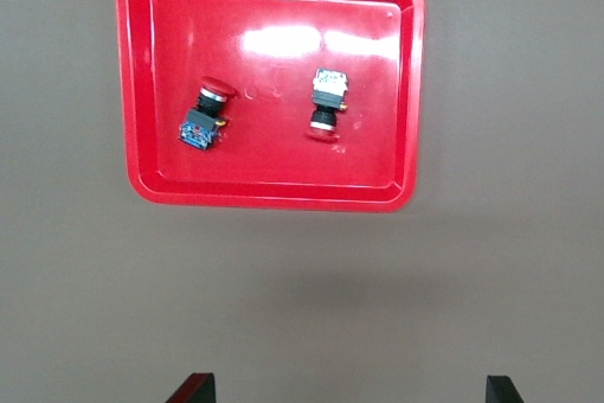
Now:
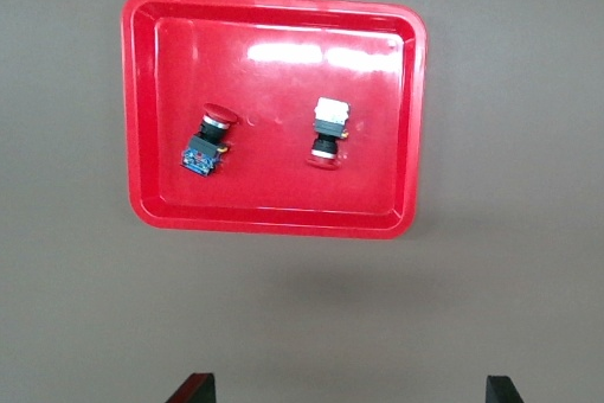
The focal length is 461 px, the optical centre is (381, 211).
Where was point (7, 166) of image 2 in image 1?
[4, 143]
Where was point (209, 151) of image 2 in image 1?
[207, 124]
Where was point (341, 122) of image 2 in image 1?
[340, 94]
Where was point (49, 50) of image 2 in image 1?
[43, 24]
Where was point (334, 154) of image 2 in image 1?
[333, 126]
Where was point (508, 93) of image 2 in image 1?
[508, 62]
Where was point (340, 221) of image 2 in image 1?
[340, 194]
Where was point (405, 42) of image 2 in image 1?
[403, 10]
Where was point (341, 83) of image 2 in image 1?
[339, 54]
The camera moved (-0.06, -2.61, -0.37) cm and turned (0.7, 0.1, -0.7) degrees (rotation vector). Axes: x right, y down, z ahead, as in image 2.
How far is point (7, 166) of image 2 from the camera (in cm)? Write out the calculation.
In image 1: (4, 143)
Lens distortion: small
Without the rotation = (4, 143) rotated by (-0.7, -0.1, 0.7) degrees = (4, 144)
Disparity in y = 144 - 166 = -22 px
Pixels from centre = 144 - 211 = -67 px
Depth = (focal length * move down - pixels from centre * move ahead) / disparity = (461 * (-2.61) - (-67) * (-0.37)) / (-22) = (-1203.21 - 24.79) / (-22) = -1228 / (-22) = 55.8 cm
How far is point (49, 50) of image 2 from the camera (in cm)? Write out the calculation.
In image 1: (43, 24)
Lens distortion: small
Without the rotation = (43, 24) rotated by (-0.7, -0.1, 0.7) degrees = (46, 26)
Disparity in y = 26 - 50 = -24 px
Pixels from centre = 26 - 211 = -185 px
Depth = (focal length * move down - pixels from centre * move ahead) / disparity = (461 * (-2.61) - (-185) * (-0.37)) / (-24) = (-1203.21 - 68.45) / (-24) = -1271.66 / (-24) = 53.0 cm
